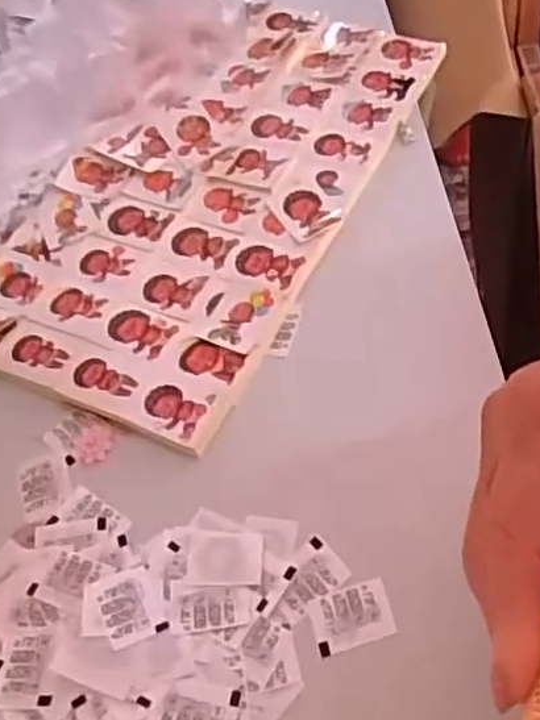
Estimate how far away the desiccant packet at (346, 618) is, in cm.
31.4
